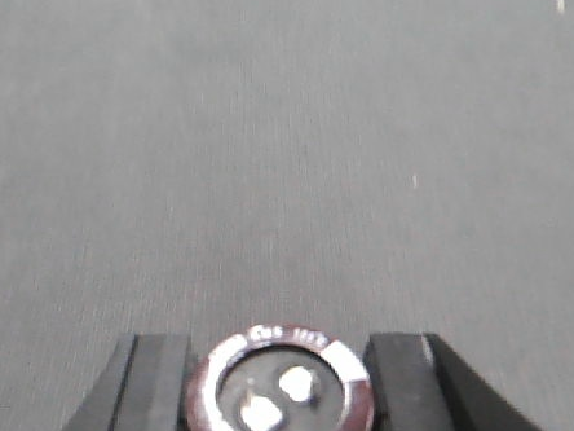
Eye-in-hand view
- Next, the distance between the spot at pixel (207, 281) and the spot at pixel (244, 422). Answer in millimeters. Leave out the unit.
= 250
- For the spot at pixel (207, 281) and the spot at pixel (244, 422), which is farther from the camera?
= spot at pixel (207, 281)
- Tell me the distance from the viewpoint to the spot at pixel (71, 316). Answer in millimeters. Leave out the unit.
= 321
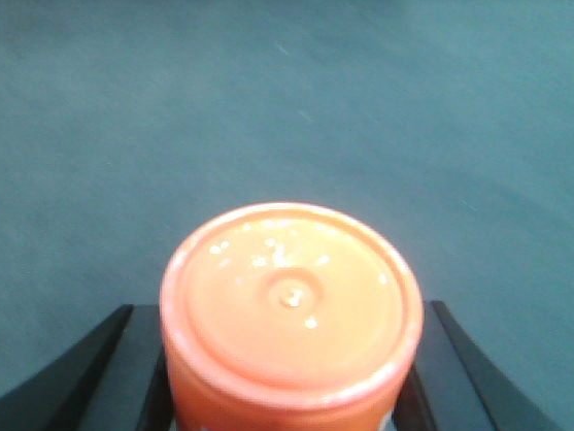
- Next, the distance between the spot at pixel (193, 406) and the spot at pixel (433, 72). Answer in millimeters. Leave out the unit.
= 523
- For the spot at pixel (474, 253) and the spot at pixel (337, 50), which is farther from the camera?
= spot at pixel (337, 50)
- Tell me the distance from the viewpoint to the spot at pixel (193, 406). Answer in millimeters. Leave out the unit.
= 88
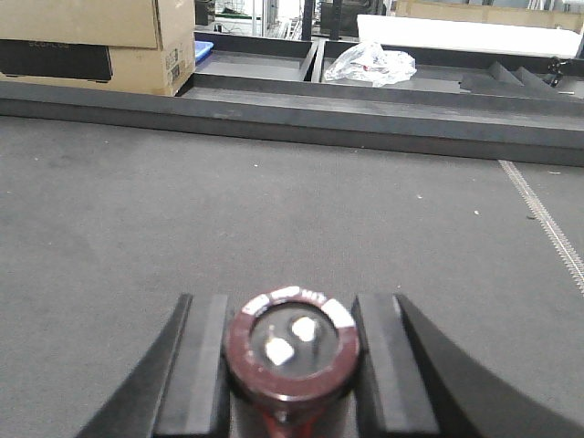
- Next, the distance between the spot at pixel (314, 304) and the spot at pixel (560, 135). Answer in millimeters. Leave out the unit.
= 939
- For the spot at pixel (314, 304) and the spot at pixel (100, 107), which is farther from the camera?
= spot at pixel (100, 107)
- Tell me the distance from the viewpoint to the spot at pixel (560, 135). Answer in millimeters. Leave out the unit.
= 871
